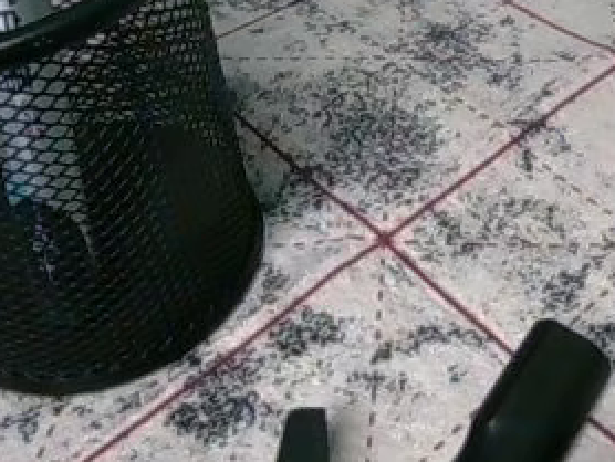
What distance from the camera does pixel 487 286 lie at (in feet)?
0.69

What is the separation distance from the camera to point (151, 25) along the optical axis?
0.518 ft

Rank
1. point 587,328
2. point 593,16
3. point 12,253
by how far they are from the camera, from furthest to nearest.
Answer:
point 593,16
point 587,328
point 12,253

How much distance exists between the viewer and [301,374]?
0.20m

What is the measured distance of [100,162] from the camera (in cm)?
16.7

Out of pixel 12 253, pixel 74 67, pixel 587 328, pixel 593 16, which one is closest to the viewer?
pixel 74 67

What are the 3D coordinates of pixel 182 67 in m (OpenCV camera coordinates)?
(-0.024, -0.032, 0.172)

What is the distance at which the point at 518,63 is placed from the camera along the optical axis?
0.26 metres

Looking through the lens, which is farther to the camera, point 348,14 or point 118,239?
point 348,14

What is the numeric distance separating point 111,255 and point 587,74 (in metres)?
0.15

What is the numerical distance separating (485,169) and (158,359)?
0.320 ft

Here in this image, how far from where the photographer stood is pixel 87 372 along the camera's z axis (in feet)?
0.66

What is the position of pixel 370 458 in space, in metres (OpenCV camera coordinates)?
(0.014, 0.048, 0.187)

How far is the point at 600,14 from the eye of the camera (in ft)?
0.89

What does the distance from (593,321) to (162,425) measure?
0.10 meters

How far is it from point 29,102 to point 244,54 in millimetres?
134

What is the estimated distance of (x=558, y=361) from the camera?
0.578 ft

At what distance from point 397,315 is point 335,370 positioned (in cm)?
2.0

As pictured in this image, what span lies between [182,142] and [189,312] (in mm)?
43

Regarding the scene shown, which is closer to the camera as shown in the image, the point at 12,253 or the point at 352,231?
the point at 12,253

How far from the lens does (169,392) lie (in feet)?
0.67

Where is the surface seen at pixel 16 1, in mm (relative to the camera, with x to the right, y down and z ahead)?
(-58, -47, 184)

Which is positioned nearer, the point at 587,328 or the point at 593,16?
the point at 587,328
